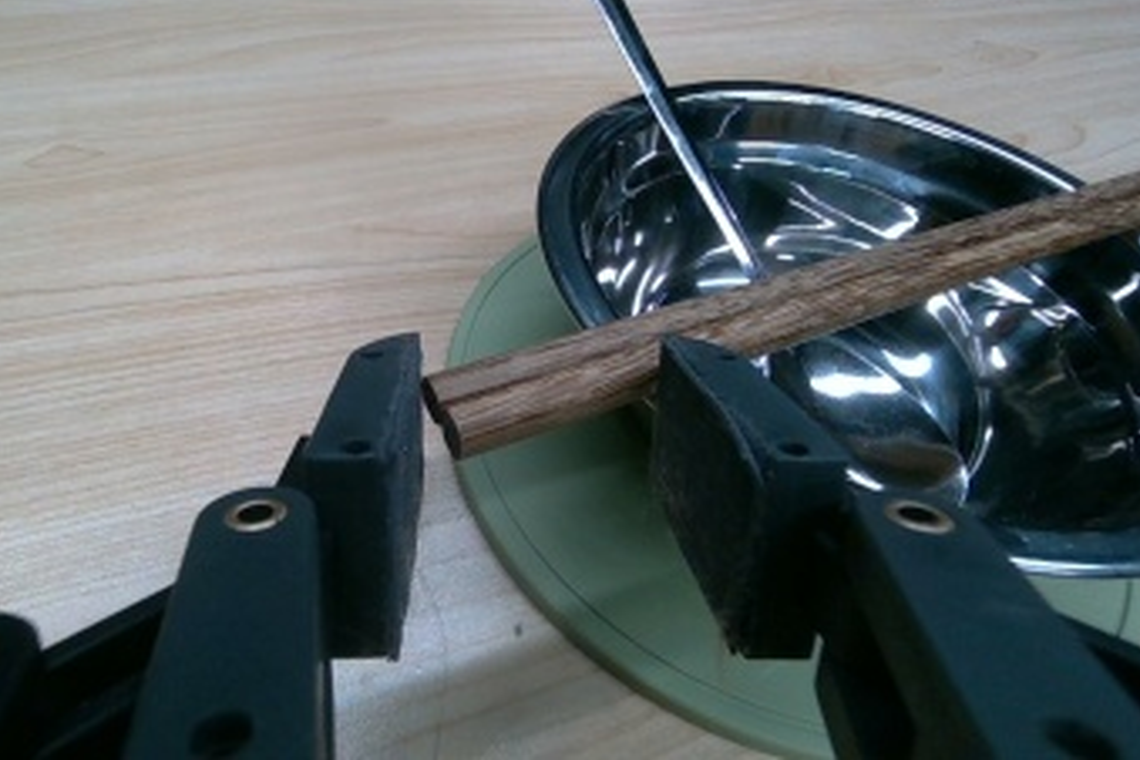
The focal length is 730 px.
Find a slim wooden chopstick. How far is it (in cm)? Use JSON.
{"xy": [506, 398], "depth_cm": 9.3}
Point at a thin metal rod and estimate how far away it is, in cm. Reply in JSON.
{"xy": [637, 55], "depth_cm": 17.0}
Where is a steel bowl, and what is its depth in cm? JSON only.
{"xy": [993, 398], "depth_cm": 15.8}
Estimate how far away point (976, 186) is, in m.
0.174
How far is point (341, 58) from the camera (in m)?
0.277
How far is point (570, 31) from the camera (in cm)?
31.6
